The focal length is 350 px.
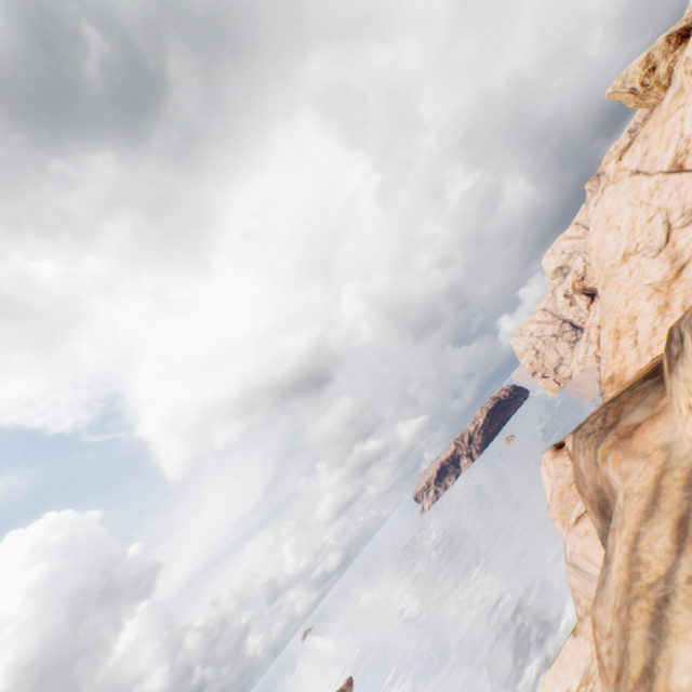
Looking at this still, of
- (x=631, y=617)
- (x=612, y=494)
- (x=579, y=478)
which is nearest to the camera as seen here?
(x=631, y=617)

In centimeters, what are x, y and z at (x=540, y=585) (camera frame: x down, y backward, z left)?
(3792, -5478, -3073)

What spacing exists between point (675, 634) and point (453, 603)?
93.5 metres

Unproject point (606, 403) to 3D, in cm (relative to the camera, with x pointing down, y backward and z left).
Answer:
(168, -1003, -754)

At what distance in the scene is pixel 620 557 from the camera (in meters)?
6.30

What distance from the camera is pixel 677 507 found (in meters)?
5.62

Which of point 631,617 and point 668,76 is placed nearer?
point 631,617

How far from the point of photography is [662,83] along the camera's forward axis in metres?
64.6

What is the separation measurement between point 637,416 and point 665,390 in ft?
2.60

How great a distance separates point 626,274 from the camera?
1523cm

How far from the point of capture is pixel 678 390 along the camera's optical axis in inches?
240

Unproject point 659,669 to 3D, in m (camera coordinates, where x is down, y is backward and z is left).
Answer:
(4.37, -4.67, -4.22)

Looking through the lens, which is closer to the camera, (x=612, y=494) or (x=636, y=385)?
(x=612, y=494)

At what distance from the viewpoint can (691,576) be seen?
16.0 ft

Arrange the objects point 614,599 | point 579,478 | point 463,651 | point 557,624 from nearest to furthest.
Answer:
point 614,599
point 579,478
point 557,624
point 463,651

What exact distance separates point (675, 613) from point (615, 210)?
17.3 meters

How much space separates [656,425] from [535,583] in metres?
66.1

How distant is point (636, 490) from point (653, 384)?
2911mm

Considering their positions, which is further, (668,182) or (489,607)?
(489,607)

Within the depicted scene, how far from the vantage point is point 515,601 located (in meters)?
57.4

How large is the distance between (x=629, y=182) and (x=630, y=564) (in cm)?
1703

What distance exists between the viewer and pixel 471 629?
62938mm

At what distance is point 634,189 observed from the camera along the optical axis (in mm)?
15398
